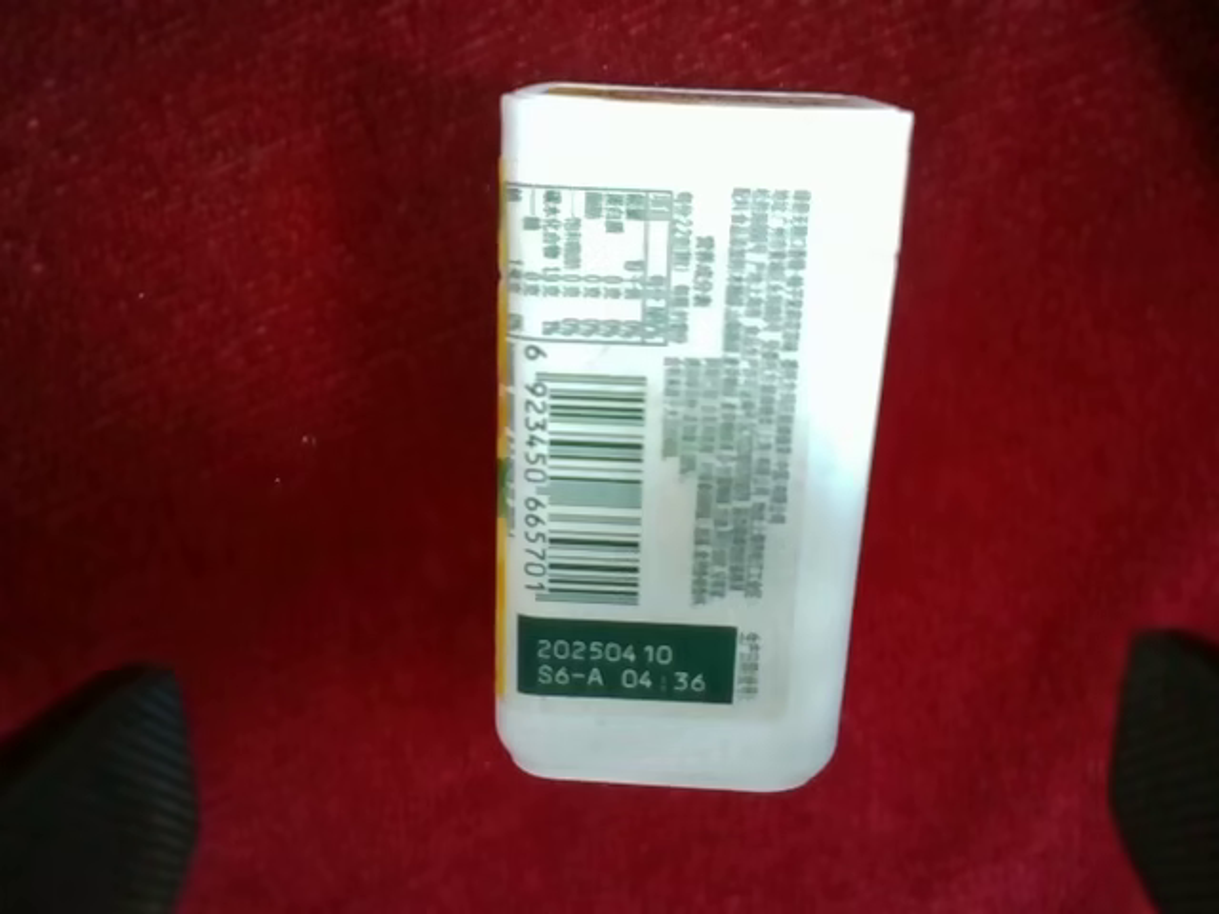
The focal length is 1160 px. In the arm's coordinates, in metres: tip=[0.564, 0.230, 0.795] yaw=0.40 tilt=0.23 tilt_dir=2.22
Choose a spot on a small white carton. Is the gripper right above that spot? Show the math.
Small white carton: pixel (684, 457)
Going straight down, the gripper lands at: (652, 689)
Error right in the picture ≈ 0.004 m
Error up in the picture ≈ 0.027 m
Picture right, in the arm's axes = (cos(yaw), sin(yaw)) = (cos(0.40), sin(0.40)) = (0.921, 0.389)
Picture up, in the arm's axes = (-sin(yaw), cos(yaw)) = (-0.389, 0.921)
Move = error right × picture right + error up × picture up = 0.004 × (0.921, 0.389) + 0.027 × (-0.389, 0.921) = (-0.007, 0.026) m
New position = tip + move = (0.564, 0.230) + (-0.007, 0.026) = (0.557, 0.256) m
Distance to move = √((-0.007)² + 0.026²) = 0.027 m
Lined up (within 0.02 m)? 0.027 ≥ 0.02, so no
